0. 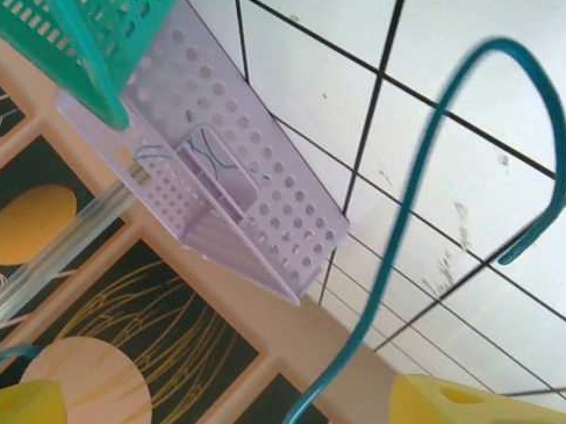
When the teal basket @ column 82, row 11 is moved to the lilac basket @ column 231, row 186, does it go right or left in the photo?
Right
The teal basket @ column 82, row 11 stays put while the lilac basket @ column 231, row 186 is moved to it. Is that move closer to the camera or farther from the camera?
Closer
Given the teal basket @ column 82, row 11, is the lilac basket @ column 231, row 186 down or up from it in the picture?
Down
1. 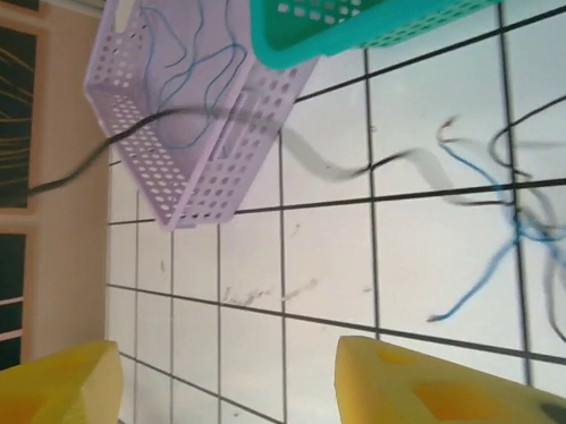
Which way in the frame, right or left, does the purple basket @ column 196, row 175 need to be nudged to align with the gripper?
Right
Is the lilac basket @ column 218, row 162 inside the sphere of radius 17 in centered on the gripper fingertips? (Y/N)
Y
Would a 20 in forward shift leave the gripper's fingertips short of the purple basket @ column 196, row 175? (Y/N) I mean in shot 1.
N
